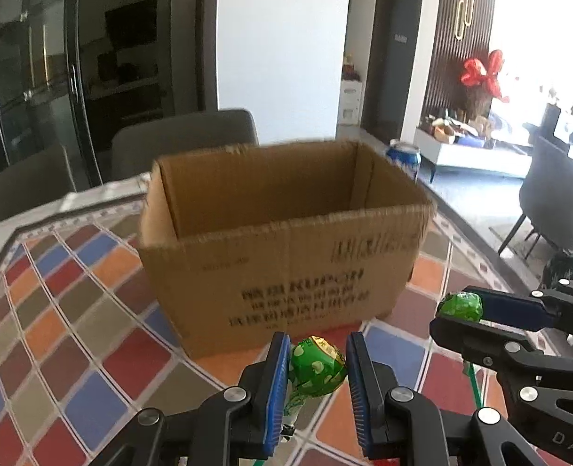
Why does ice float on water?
Ice floats because it is less dense than liquid water.
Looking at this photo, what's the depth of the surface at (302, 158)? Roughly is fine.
Depth: 32cm.
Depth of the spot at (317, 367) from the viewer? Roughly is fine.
Estimated at 10cm.
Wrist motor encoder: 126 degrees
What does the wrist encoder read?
126 degrees
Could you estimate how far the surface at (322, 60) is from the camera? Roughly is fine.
Roughly 122cm.
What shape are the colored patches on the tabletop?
Diamonds
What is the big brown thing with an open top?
It is an open cardboard box.
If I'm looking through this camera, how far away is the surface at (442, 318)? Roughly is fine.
Depth: 12cm.
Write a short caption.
A robot gripper reaches over a colorful diamond-patterned table in a bright room.
